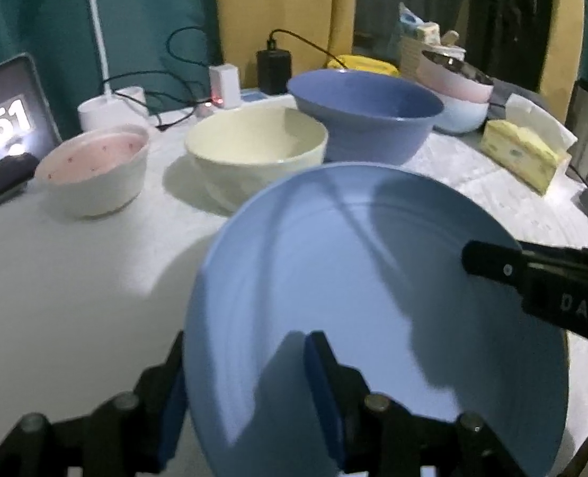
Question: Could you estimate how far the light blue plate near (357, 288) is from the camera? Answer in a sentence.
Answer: From the viewpoint of this photo, the light blue plate near (357, 288) is 15.2 centimeters away.

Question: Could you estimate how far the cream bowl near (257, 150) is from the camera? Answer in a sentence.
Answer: From the viewpoint of this photo, the cream bowl near (257, 150) is 31.8 centimeters away.

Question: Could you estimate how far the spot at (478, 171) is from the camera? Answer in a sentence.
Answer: From the viewpoint of this photo, the spot at (478, 171) is 35.9 centimeters away.

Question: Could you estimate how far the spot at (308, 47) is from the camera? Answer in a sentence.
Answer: From the viewpoint of this photo, the spot at (308, 47) is 46.9 centimeters away.

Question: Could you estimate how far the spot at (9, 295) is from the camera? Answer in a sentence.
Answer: From the viewpoint of this photo, the spot at (9, 295) is 19.1 centimeters away.

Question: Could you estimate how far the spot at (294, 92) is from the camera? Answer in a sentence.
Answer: From the viewpoint of this photo, the spot at (294, 92) is 30.1 centimeters away.

